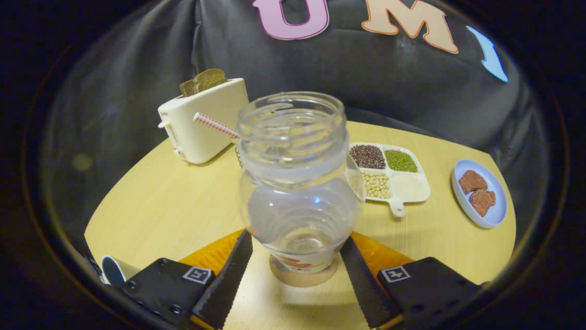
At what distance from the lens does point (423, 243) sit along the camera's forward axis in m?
0.157

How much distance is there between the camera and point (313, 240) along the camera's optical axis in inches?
3.11

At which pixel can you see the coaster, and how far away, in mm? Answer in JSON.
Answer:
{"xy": [303, 277], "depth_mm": 155}

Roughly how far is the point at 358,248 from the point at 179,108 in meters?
0.361

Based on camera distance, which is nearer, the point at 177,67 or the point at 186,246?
the point at 186,246

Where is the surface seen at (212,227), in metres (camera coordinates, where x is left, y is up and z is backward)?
(0.124, -0.108, -0.224)

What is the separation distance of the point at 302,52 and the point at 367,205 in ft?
1.880

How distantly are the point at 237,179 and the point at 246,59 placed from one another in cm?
60.9

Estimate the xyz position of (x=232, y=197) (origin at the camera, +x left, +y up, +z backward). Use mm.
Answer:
(101, -61, -268)

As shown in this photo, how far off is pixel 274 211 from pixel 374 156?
27.2cm

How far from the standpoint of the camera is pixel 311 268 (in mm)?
125

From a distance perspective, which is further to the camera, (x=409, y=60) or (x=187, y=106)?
(x=409, y=60)

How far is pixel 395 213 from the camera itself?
195mm

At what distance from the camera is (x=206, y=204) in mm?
262

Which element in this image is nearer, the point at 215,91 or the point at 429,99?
the point at 215,91

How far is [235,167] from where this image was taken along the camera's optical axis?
12.94 inches

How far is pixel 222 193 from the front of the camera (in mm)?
278

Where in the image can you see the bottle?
[299,183]

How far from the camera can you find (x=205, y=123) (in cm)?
19.0
